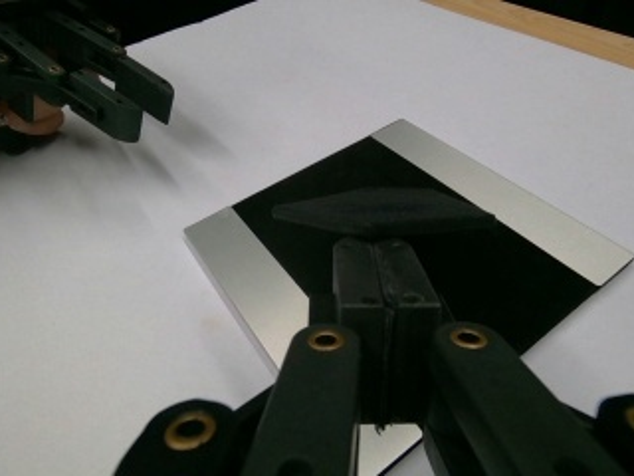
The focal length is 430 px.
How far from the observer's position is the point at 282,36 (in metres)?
0.390

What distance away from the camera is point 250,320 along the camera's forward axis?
0.194 metres

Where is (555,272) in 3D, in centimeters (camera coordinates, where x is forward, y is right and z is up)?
(19.2, 10.9, -1.6)

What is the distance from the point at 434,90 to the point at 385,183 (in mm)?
111

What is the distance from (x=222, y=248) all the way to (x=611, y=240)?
191mm

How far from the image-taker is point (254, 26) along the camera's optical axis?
1.343 ft

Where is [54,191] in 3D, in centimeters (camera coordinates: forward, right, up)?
(27.1, -16.3, 2.9)

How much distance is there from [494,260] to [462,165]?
0.238 feet

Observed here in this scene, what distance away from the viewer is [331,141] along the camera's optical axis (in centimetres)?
27.9

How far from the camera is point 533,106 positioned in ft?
0.937

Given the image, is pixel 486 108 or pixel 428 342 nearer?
pixel 428 342

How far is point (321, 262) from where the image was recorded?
0.212 metres

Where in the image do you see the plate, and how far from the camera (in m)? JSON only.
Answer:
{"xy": [528, 227], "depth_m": 0.213}

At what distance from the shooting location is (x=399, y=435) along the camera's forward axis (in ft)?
0.505

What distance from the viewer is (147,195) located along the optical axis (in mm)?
261

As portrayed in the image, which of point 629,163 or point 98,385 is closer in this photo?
point 98,385

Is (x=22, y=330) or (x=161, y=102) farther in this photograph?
(x=161, y=102)

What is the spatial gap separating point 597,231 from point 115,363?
0.771ft
